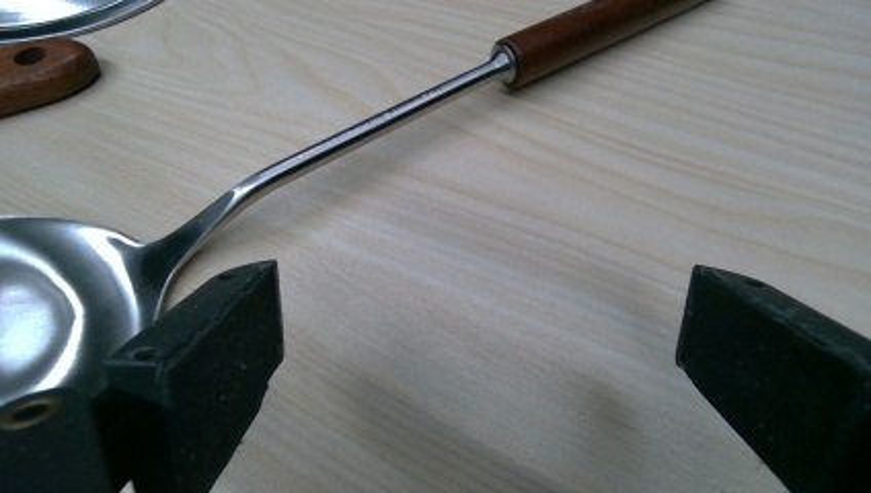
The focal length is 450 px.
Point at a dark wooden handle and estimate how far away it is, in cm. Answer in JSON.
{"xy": [50, 66], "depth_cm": 16.0}
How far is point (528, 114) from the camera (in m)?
0.164
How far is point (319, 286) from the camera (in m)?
0.130
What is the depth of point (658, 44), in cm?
18.3
